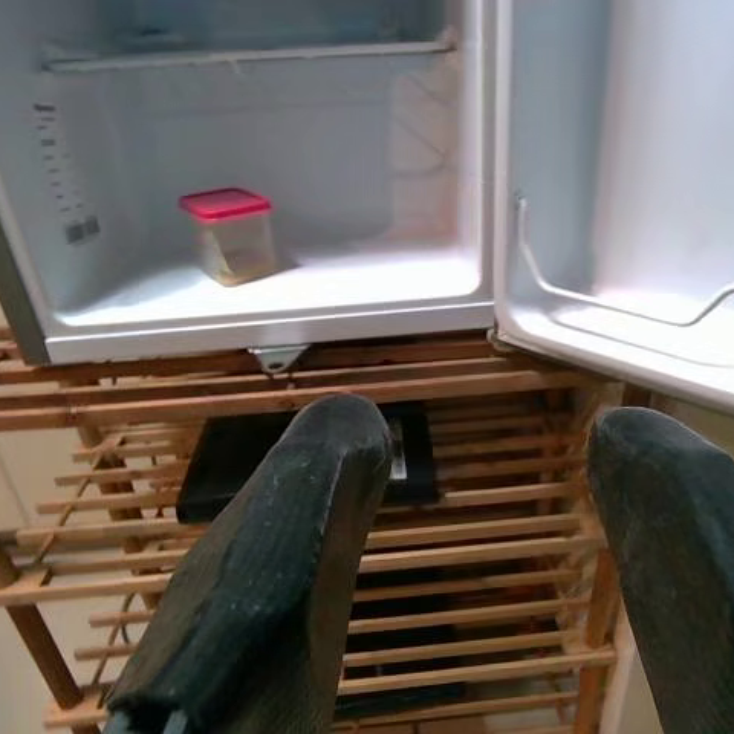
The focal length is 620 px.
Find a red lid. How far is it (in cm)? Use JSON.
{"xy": [225, 204], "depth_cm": 54.2}
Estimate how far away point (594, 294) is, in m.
0.394
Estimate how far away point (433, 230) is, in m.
0.657
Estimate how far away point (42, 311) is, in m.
0.488
